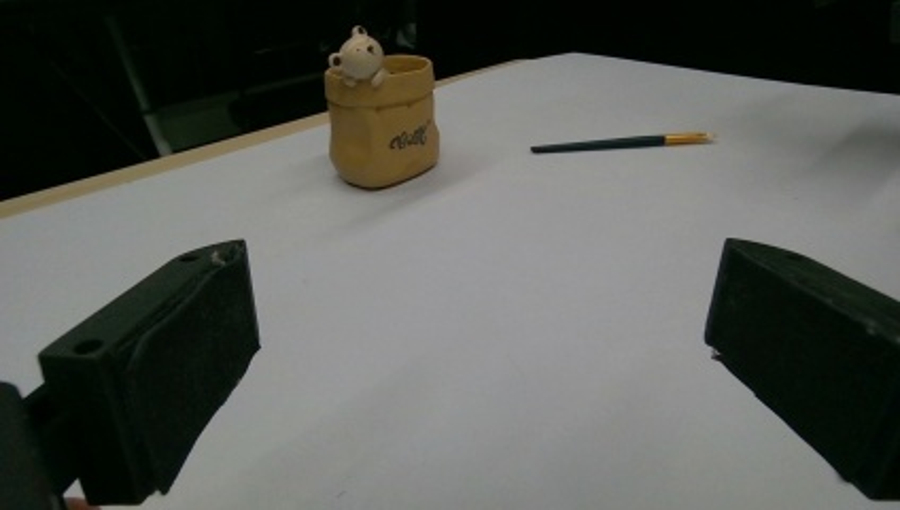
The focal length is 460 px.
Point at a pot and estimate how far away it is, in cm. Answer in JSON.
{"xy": [383, 120], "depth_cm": 31.2}
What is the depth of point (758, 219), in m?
0.280
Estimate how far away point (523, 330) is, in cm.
21.2
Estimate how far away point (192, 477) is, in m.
0.159
